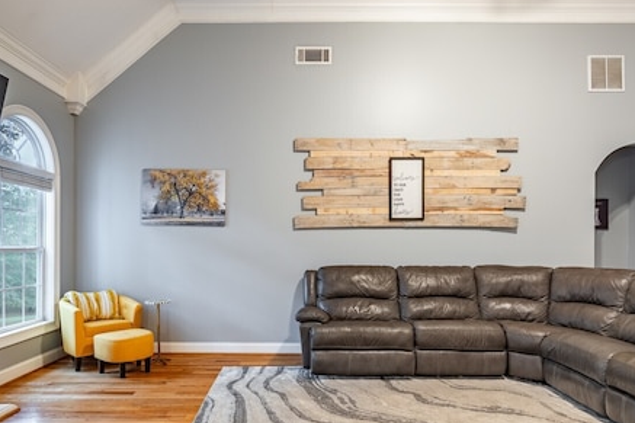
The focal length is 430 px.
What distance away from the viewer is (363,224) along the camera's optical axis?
15.3 feet

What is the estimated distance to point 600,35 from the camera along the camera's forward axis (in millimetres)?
4780

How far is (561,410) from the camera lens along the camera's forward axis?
3.00 metres

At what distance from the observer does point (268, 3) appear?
4.76 m

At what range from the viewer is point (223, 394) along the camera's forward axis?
3348mm

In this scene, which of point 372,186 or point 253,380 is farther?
point 372,186

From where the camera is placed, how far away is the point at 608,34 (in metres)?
4.78

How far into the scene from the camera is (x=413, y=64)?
15.8 feet

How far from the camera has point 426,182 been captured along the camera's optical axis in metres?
4.68

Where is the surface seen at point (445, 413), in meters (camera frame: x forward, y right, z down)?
(2.94, 0.90, 1.42)

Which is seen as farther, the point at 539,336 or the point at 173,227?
the point at 173,227

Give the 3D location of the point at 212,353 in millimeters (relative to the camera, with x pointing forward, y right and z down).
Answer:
(4586, -1123, 1539)

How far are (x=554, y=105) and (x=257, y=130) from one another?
3.27 meters

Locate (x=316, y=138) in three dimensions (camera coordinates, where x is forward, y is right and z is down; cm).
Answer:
(474, -1, -78)

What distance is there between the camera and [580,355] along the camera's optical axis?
10.1ft

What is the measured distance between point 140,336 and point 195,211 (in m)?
1.43

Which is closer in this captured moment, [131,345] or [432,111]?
[131,345]

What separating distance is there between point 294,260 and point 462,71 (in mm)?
2791

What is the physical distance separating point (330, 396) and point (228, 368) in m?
1.22

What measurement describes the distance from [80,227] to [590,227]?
18.3ft

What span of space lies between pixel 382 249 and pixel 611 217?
309 centimetres
